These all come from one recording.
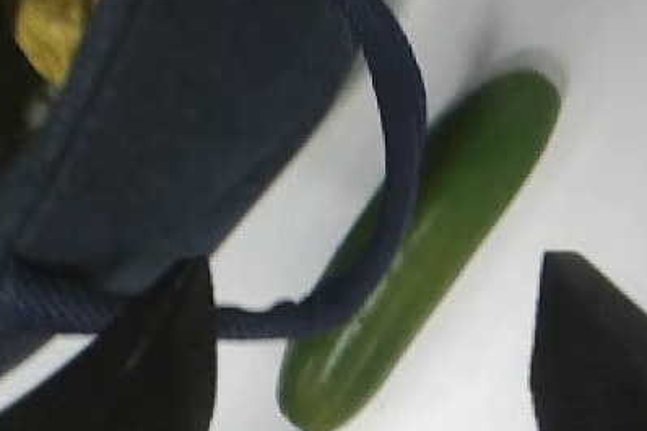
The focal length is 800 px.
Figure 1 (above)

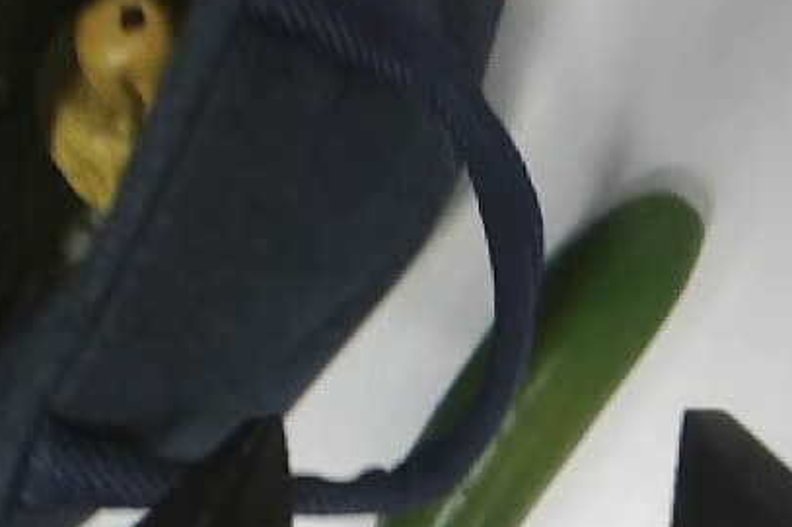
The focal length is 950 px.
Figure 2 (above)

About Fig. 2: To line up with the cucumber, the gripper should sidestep right.
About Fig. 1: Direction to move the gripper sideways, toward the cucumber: right.
